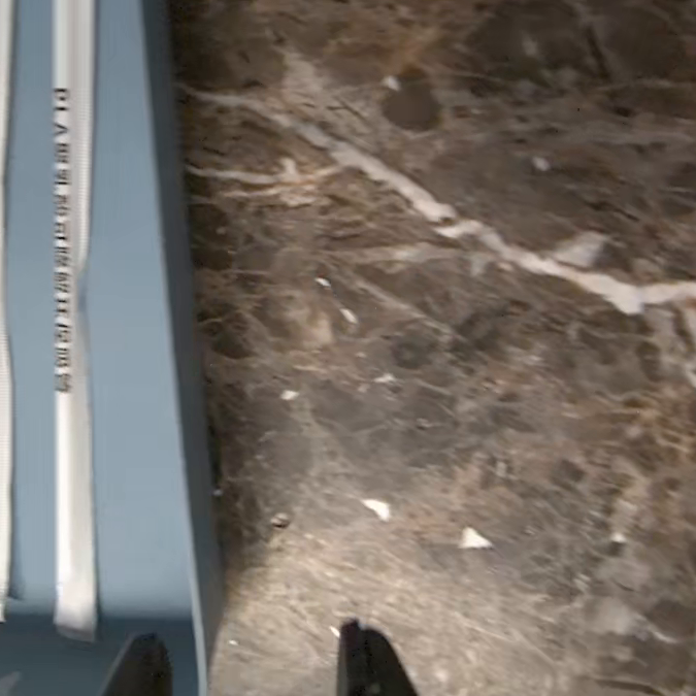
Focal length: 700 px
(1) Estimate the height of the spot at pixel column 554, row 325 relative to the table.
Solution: About 0.0 cm
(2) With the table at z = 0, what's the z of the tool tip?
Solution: About 12.0 cm
